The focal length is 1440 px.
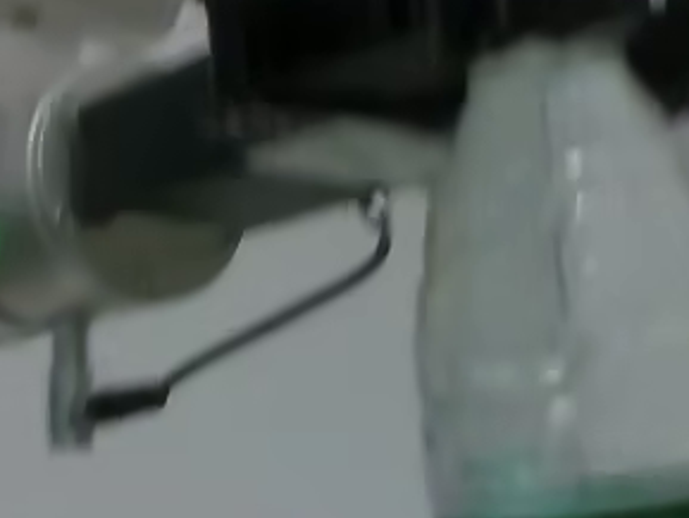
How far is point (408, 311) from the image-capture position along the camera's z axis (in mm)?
827

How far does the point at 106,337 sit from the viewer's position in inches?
30.58

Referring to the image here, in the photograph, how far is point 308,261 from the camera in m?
0.811

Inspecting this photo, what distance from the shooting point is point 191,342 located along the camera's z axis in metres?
0.789

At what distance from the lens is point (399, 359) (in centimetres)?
82.5

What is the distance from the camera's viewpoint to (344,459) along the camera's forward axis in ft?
2.671

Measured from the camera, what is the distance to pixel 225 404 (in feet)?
2.611

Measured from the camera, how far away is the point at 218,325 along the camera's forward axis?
0.794 meters
